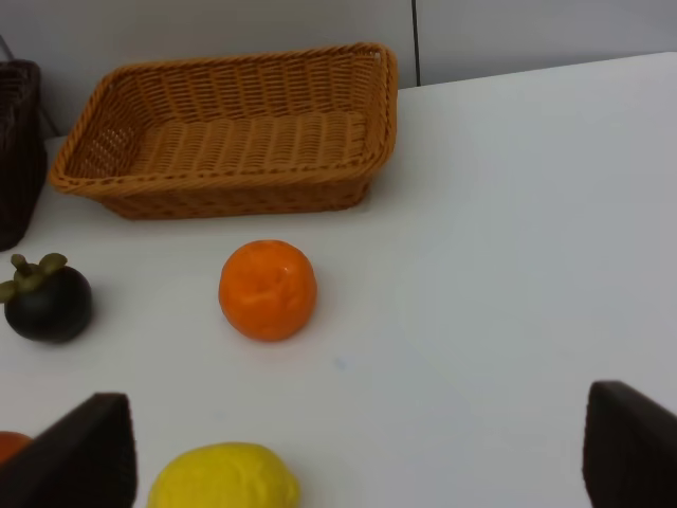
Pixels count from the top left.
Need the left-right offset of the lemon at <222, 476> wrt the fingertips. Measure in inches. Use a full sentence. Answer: The sideways correction needed to align the end effector with the lemon at <222, 476> is 2.4 in to the left.
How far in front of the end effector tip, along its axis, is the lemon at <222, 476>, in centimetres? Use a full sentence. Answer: The forward distance from the fingertips along the tool axis to the lemon at <222, 476> is 17.5 cm.
